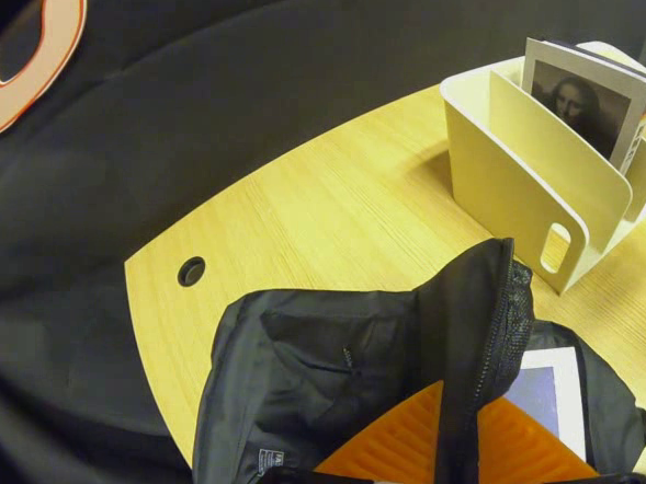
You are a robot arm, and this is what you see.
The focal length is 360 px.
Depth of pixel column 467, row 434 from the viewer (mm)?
89
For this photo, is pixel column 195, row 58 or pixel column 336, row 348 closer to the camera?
pixel column 336, row 348
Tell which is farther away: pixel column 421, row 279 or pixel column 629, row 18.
pixel column 629, row 18
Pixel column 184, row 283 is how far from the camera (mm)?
540
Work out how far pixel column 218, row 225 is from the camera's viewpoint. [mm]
591
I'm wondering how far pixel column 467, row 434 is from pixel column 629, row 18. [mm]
1133
